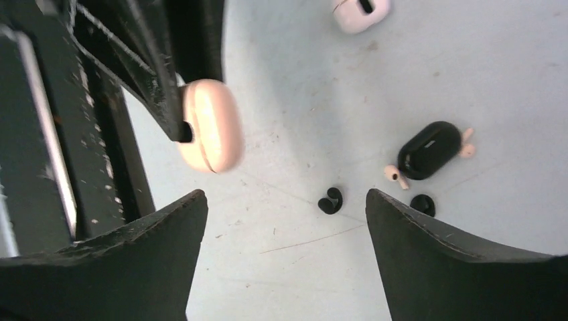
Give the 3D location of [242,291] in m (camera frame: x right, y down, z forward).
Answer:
(-0.045, 0.136, 0.297)

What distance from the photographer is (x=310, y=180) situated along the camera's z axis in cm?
29.7

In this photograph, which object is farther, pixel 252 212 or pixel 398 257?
pixel 252 212

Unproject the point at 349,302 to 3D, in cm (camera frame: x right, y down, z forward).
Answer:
(6.4, 14.5, 29.2)

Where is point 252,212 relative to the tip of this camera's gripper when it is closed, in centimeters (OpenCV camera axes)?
(-3.4, 3.6, 14.9)

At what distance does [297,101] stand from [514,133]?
0.22m

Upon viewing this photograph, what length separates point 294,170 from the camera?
29.8cm

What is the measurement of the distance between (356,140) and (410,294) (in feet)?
0.70

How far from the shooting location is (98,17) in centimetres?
14.6

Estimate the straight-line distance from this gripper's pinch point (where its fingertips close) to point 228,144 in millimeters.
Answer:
41

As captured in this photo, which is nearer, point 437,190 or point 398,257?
point 398,257

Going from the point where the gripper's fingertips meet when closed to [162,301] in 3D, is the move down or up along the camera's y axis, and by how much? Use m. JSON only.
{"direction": "down", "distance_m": 0.030}

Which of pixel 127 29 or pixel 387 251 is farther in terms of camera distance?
pixel 127 29

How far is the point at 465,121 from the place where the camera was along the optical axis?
0.961 feet

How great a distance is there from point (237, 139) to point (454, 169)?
24.0 centimetres

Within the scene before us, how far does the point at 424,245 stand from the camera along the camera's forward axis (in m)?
0.09

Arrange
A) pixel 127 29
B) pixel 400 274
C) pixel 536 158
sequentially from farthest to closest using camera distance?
pixel 536 158 → pixel 127 29 → pixel 400 274

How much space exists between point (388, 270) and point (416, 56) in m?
0.25

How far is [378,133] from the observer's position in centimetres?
29.6

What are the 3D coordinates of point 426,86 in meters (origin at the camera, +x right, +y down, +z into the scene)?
(0.144, -0.077, 0.295)

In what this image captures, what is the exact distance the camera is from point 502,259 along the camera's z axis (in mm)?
60

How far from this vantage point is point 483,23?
295 mm

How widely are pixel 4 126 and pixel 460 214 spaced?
486 millimetres

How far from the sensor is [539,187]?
289mm

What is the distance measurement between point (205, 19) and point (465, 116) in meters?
0.27

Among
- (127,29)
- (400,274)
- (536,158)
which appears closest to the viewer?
(400,274)

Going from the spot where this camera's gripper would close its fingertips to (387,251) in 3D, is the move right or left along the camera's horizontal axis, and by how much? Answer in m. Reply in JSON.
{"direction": "right", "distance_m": 0.042}
